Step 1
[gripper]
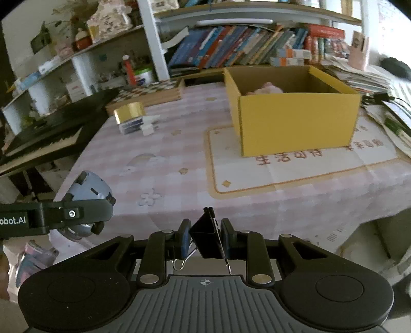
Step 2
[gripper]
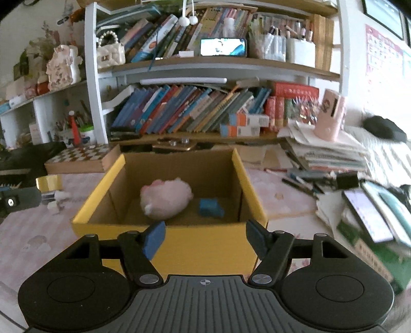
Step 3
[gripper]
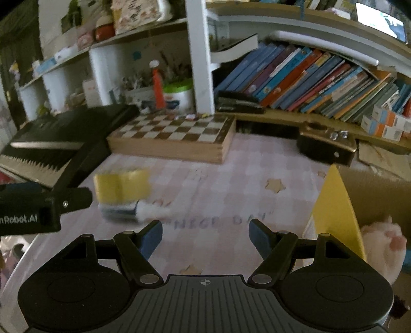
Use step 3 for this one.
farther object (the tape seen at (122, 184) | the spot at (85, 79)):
spot at (85, 79)
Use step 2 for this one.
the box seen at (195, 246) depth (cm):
20
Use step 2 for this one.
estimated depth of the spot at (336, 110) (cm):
45
